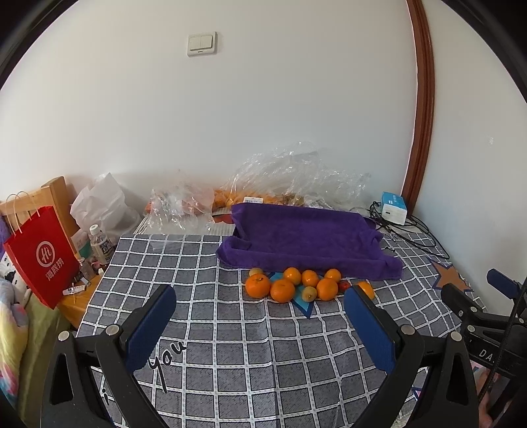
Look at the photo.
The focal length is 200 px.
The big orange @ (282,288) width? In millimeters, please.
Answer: Approximately 40 millimeters.
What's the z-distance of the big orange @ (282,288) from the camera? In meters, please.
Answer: Approximately 0.315 meters.
